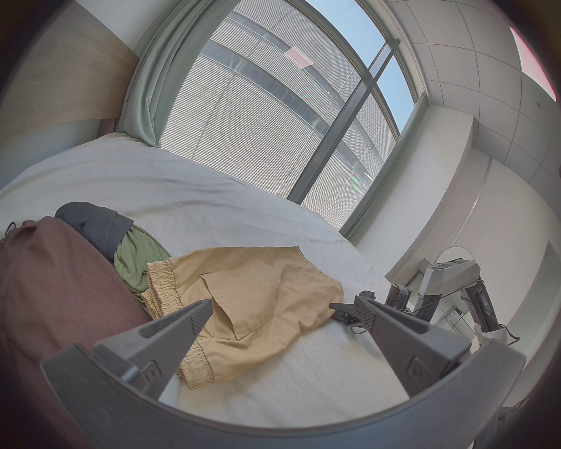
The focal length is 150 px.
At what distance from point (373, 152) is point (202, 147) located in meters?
1.98

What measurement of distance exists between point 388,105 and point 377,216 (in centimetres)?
150.7

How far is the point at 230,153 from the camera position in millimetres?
1091

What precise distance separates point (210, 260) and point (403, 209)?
2245mm

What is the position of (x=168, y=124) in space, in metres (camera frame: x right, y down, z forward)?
(-0.743, -0.670, 0.742)

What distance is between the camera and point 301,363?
201 mm

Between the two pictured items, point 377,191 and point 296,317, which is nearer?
point 296,317

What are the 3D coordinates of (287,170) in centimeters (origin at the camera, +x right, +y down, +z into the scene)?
(6.5, -52.5, 141.9)

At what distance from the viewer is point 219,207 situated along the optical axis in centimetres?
53.2

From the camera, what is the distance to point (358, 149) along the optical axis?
154.8cm

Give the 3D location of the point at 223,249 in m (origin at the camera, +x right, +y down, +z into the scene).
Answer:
(-0.111, 0.049, 0.285)

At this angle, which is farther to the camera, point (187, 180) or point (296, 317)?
point (187, 180)

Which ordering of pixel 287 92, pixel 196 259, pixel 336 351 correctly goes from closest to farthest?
pixel 196 259, pixel 336 351, pixel 287 92

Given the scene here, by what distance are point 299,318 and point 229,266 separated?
0.575 feet

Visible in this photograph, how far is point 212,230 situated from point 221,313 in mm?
257

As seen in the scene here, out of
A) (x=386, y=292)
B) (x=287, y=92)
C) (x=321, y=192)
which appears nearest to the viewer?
(x=386, y=292)

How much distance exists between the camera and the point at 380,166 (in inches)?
73.20

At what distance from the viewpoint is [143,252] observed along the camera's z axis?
184mm

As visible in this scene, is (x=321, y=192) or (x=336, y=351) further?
(x=321, y=192)

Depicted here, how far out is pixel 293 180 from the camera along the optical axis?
1512mm

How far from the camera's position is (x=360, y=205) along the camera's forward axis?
1935 millimetres

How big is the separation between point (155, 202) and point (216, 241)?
204 millimetres

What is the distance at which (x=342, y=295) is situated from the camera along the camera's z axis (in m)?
0.43
